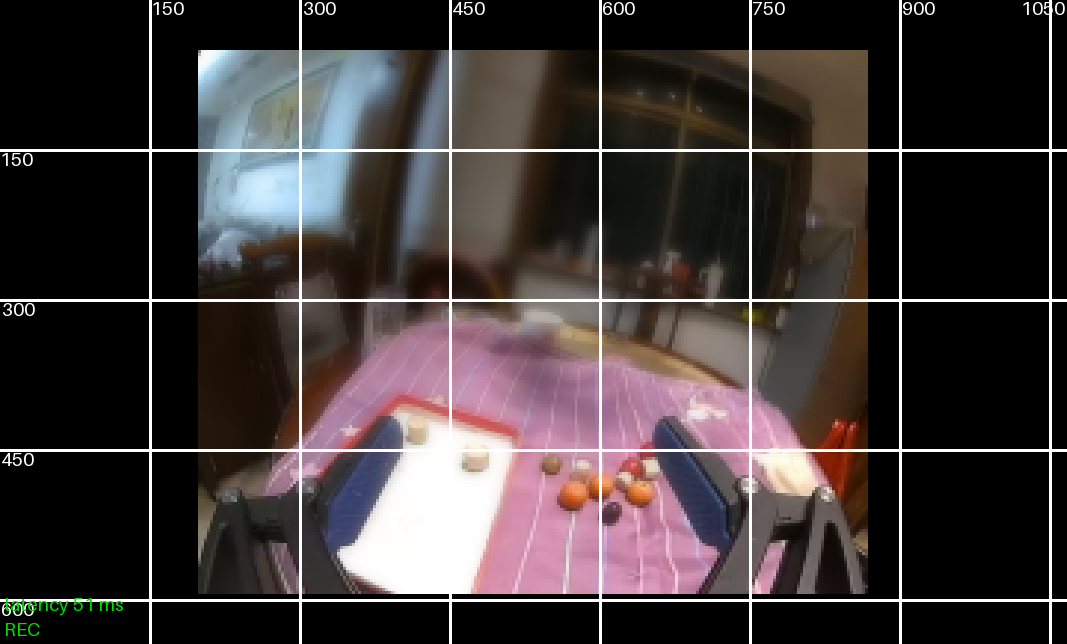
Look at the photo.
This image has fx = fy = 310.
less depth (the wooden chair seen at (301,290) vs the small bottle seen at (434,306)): wooden chair
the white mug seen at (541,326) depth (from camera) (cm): 72.3
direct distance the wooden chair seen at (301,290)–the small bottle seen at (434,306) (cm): 37.7
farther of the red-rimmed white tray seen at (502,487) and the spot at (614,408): spot at (614,408)
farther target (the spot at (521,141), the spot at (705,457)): spot at (521,141)
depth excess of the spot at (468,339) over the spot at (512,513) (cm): 35.7
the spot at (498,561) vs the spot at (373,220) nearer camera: spot at (498,561)
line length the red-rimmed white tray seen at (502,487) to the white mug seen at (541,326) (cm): 42.3
